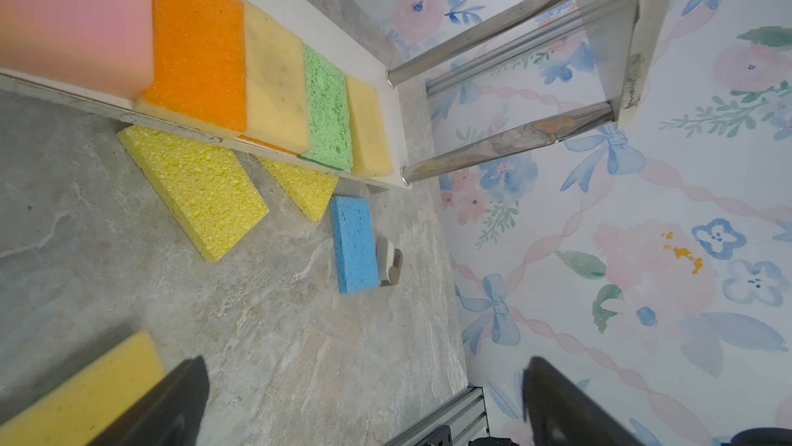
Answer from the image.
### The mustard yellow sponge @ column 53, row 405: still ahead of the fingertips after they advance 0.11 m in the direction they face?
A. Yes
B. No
B. No

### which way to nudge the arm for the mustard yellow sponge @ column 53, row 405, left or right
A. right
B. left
B. left

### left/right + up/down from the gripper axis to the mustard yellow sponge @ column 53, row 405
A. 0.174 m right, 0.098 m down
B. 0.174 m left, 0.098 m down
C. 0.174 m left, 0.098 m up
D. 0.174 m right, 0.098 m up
B. 0.174 m left, 0.098 m down

